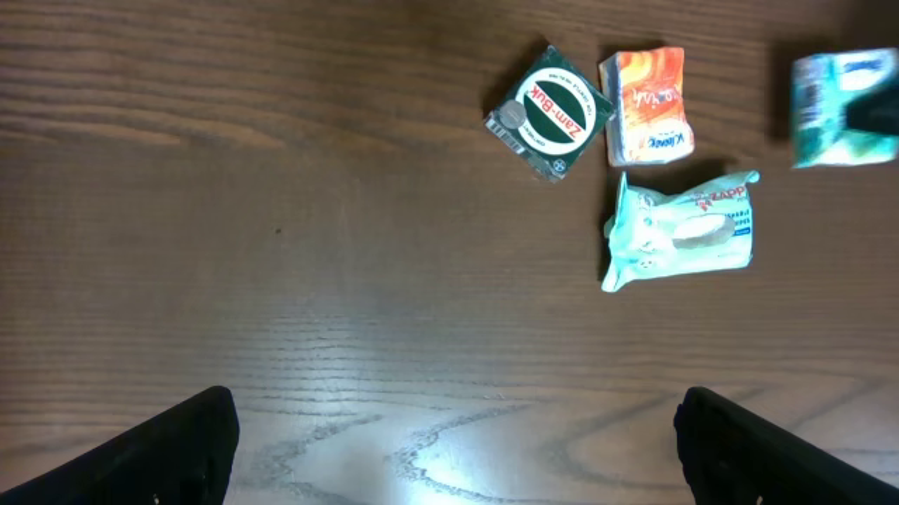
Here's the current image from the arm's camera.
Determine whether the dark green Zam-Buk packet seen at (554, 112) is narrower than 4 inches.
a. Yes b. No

a. Yes

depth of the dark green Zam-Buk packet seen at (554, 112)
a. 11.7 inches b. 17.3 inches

a. 11.7 inches

